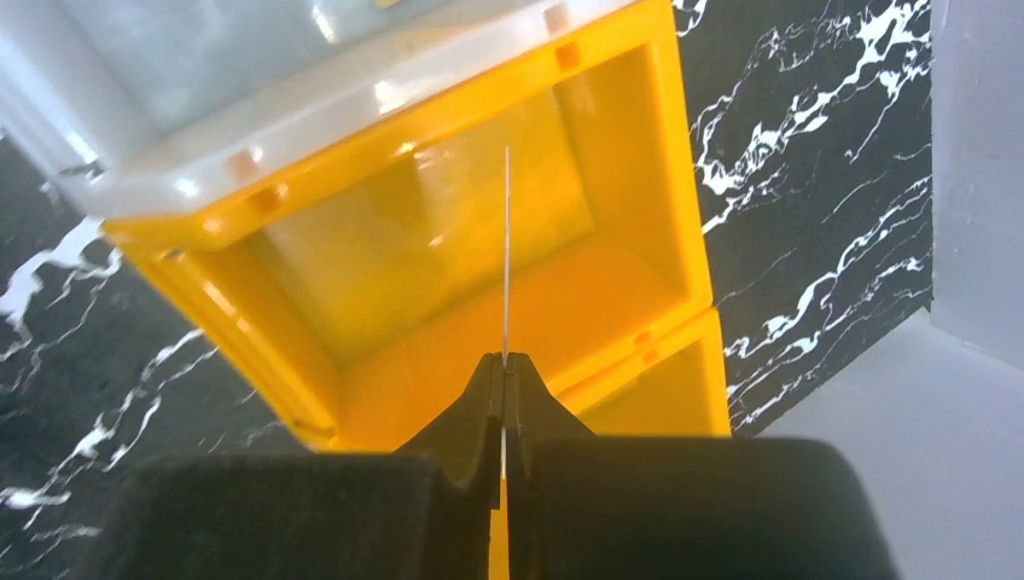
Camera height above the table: 21.9 cm
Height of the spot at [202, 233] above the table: 7.9 cm
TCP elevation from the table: 10.7 cm
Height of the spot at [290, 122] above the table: 7.9 cm
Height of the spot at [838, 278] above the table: 0.0 cm
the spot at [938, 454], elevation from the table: 8.1 cm
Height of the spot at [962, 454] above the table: 8.9 cm
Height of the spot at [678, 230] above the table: 7.8 cm
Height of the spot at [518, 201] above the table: 0.0 cm
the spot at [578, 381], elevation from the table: 7.8 cm
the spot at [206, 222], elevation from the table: 8.0 cm
